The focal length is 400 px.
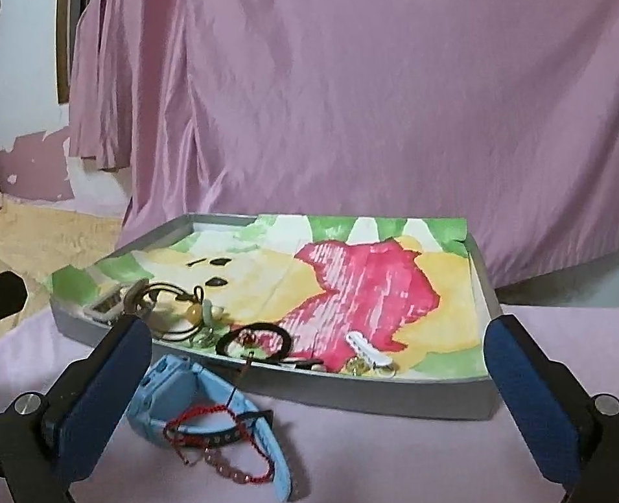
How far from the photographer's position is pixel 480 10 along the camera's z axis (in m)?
0.811

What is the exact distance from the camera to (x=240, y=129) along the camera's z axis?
3.360 ft

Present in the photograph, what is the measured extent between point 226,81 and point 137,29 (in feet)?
1.152

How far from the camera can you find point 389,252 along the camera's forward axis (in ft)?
1.349

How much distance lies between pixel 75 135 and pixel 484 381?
70.88 inches

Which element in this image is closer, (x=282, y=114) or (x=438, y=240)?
(x=438, y=240)

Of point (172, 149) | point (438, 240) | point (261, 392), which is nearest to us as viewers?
point (261, 392)

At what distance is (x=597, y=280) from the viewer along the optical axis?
1064 millimetres

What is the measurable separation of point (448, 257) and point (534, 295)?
0.976m

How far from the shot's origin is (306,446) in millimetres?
208

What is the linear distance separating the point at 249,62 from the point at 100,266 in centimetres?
82.0

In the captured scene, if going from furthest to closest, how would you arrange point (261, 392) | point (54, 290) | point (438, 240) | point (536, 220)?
point (536, 220), point (438, 240), point (54, 290), point (261, 392)

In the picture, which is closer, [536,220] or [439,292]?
[439,292]

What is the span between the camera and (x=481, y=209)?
3.165 feet

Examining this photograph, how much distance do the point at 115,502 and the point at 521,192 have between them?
40.64 inches

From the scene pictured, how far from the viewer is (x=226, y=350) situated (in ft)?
0.935

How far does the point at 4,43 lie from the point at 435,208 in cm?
240.1

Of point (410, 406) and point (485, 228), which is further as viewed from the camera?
point (485, 228)

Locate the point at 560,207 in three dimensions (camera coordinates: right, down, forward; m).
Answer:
(0.648, -0.096, 0.880)

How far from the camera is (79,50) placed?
135.1 centimetres

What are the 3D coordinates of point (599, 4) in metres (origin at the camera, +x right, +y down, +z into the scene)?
(0.773, -0.623, 0.687)

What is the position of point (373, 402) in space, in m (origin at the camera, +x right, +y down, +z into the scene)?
(0.037, 0.088, 0.219)

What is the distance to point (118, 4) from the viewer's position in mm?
1235
